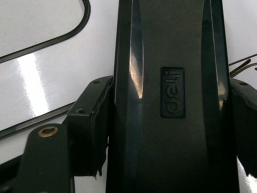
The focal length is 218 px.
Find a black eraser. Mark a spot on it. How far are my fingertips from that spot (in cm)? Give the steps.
Where the fingertips would meet: pixel (161, 88), depth ≈ 11.2 cm
Black eraser: pixel (168, 80), depth ≈ 7.9 cm
Forward = object depth - fingertip depth = 7.9 - 11.2 = -3.3 cm
Right of the fingertips ≈ 0.0 cm
Down from the fingertips ≈ -0.5 cm
Straight-line distance = √(forward² + right² + down²) = √((-3.3)² + 0.0² + (-0.5)²) = 3.3 cm
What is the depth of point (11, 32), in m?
0.127
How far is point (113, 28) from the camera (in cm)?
12.9
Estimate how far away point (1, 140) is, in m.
0.108
